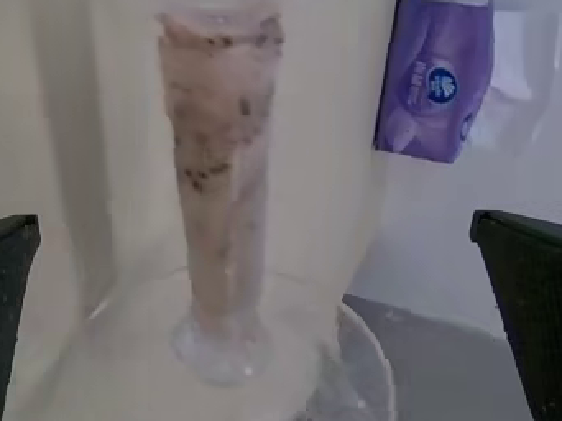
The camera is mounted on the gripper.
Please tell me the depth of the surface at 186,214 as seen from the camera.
106 mm.
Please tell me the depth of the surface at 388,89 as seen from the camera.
492 mm.
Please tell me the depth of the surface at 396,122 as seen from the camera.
501 mm.
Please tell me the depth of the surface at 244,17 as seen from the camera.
83 mm.
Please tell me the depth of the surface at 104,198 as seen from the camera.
135 mm.
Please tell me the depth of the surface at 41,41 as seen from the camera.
105 mm.
